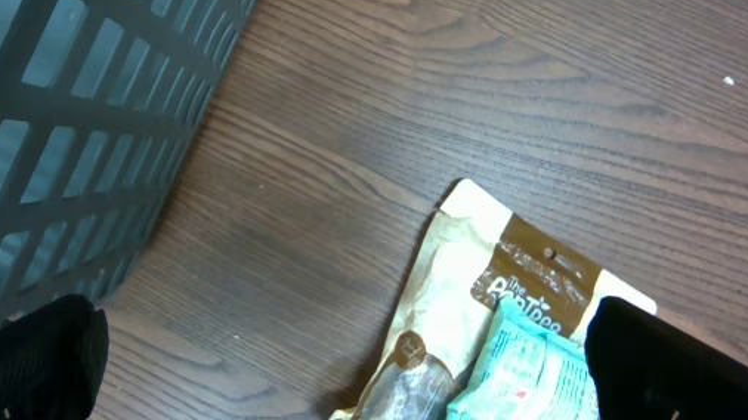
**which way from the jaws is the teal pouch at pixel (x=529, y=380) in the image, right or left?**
Right

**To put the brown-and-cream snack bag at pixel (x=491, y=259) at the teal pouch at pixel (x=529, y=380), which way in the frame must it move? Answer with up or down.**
Down

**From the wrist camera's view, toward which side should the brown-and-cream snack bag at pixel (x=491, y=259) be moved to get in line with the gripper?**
Left

